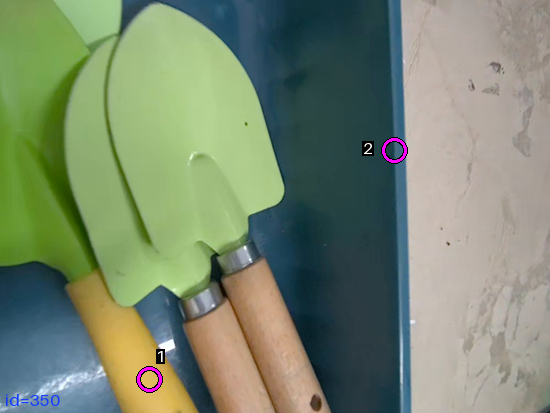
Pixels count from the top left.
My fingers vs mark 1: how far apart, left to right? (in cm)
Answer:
left: 4.4
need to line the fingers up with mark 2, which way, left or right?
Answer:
right
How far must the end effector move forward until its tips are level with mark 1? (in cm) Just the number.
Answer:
3.3
